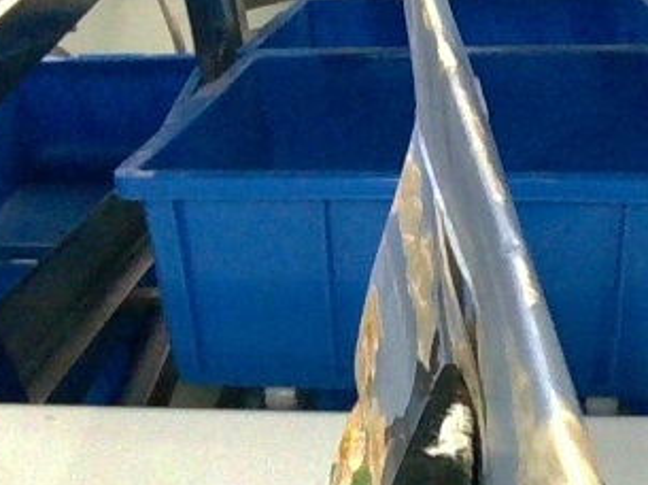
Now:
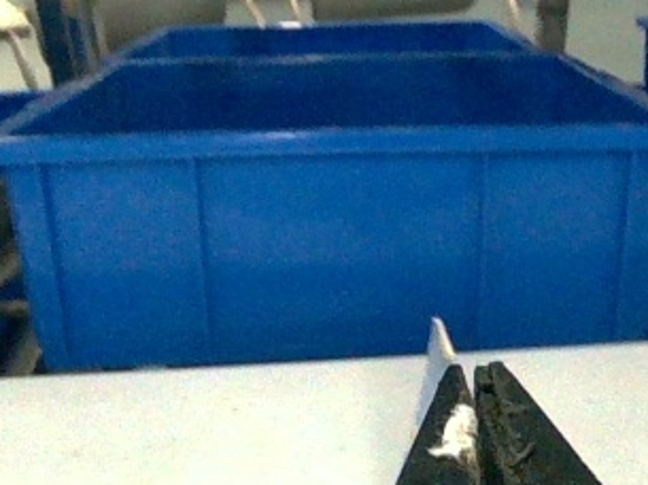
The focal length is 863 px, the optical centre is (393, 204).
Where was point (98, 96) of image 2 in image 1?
[232, 99]
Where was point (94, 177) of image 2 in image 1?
[225, 213]
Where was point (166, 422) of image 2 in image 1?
[289, 472]
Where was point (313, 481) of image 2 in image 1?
out of view
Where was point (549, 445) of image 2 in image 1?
on the gripper
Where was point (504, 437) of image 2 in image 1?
on the gripper
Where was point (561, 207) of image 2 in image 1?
out of view
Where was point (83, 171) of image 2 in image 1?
[215, 206]
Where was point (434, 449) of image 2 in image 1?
on the gripper
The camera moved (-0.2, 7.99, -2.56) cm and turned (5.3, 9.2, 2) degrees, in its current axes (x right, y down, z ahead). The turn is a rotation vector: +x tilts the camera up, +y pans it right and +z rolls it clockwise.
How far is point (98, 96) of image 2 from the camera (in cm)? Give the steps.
Same point in image 1: (232, 99)
Lens distortion: small
Corrected for the turn = (232, 99) rotated by (-5.3, -9.2, -2) degrees = (82, 185)
Shift in y = 185 - 96 = 89 px
Pixels from centre = 185 - 204 = -19 px
Depth = (focal length * move down - pixels from centre * move ahead) / shift = (863 * 7.99 - (-19) * (-2.56)) / 89 = (6895.37 - 48.64) / 89 = 6846.73 / 89 = 76.9 cm
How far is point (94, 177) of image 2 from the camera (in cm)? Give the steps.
Same point in image 1: (225, 213)
Lens distortion: small
Corrected for the turn = (225, 213) rotated by (-5.3, -9.2, -2) degrees = (76, 304)
Shift in y = 304 - 177 = 127 px
Pixels from centre = 304 - 204 = 100 px
Depth = (focal length * move down - pixels from centre * move ahead) / shift = (863 * 7.99 - 100 * (-2.56)) / 127 = (6895.37 - (-256)) / 127 = 7151.37 / 127 = 56.3 cm
